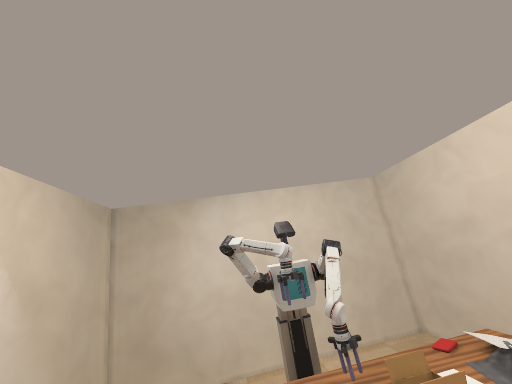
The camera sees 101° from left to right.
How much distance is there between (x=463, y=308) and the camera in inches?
91.25

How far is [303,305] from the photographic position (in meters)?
1.434

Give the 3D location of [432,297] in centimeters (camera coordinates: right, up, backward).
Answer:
(222.9, -133.2, -266.6)

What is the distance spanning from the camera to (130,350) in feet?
7.989

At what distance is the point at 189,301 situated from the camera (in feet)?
8.682

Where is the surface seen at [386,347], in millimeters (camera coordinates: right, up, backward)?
(1627, -1938, -2632)

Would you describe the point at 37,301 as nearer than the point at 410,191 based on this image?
Yes

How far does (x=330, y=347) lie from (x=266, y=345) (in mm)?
825

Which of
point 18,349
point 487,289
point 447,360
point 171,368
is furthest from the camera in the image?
point 171,368

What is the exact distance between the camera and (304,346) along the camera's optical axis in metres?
1.540

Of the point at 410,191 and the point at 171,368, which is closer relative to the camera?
the point at 171,368

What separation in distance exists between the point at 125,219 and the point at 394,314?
3.874 metres

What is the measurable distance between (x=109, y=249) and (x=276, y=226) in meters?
2.345

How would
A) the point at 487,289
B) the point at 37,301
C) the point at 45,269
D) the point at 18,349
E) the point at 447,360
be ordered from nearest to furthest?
the point at 447,360 → the point at 18,349 → the point at 37,301 → the point at 45,269 → the point at 487,289

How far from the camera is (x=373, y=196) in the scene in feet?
11.043

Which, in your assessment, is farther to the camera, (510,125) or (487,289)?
(487,289)

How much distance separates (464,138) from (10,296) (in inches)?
158.17

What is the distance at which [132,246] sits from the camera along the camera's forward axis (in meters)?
2.748

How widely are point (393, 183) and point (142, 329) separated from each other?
3809 millimetres

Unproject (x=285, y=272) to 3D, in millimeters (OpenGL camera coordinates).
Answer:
(155, -423, -1110)

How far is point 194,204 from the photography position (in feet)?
9.833

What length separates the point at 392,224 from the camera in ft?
10.385

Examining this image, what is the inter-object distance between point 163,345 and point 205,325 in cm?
50.9
